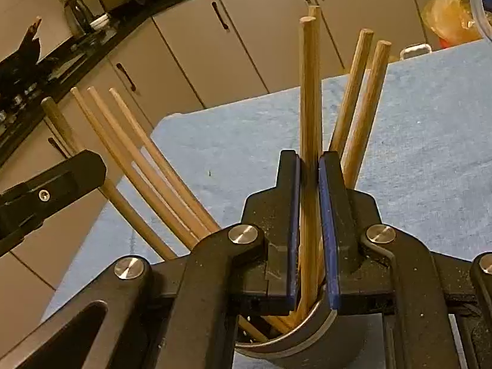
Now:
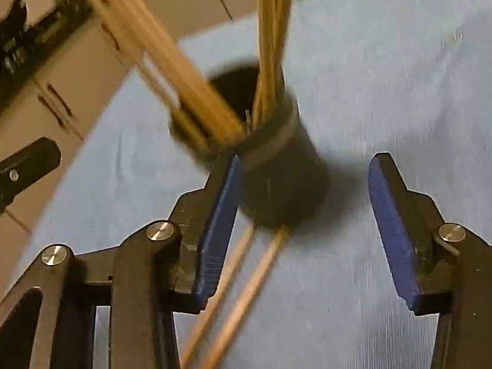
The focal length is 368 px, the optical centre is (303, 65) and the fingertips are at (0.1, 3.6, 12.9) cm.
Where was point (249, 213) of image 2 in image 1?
[281, 364]
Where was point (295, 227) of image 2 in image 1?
out of view
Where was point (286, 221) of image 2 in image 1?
out of view
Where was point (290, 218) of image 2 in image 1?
out of view
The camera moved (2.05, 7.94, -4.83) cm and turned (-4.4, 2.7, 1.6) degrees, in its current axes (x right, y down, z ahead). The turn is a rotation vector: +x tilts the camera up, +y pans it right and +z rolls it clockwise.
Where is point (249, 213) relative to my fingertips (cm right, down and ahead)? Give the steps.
Match in image 1: (281, 364)
Lens distortion: too large to triangulate
Estimated depth ≈ 24.9 cm
Right of the camera ≈ -3.9 cm
Down from the camera ≈ 10.7 cm
From the fingertips = (right, down, depth) − fingertips = (-3.9, 10.7, 24.9) − (0.1, 3.6, 12.9) = (-4.0, 7.1, 12.0) cm
If I closed now, would that point be between the fingertips? no
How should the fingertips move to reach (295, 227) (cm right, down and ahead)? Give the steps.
Match in image 1: out of view, so can't triangulate
Estimated depth ≈ 24.8 cm
Right of the camera ≈ -0.5 cm
Down from the camera ≈ 11.7 cm
From the fingertips = (right, down, depth) − fingertips = (-0.5, 11.7, 24.8) − (0.1, 3.6, 12.9) = (-0.6, 8.1, 11.9) cm
If I closed now, would that point be between the fingertips? no
